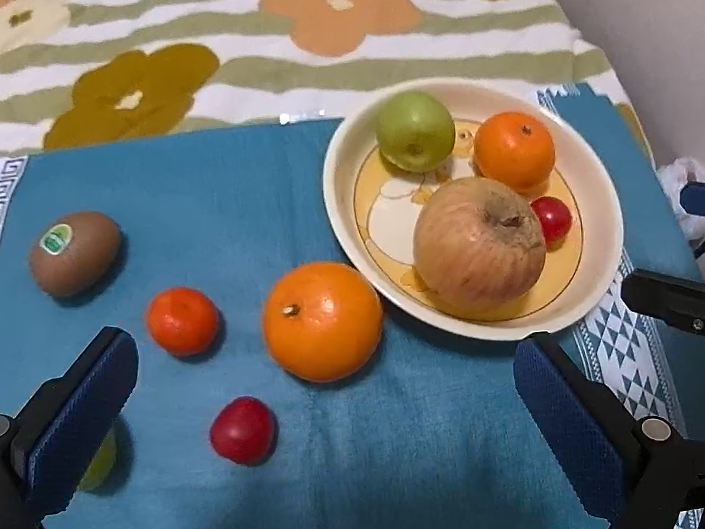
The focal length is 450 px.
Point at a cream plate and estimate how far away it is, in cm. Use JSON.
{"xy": [373, 201], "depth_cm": 28.8}
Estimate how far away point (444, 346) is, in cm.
23.9
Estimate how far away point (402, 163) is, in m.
0.286
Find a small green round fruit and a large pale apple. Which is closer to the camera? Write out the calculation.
Small green round fruit: at (417, 126), depth ≈ 27.0 cm
Large pale apple: at (477, 243), depth ≈ 20.0 cm
Compare the depths: 20.0 < 27.0
Closer to the camera: large pale apple
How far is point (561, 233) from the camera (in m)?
0.254
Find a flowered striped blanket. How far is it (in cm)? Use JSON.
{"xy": [228, 21], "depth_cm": 72.4}
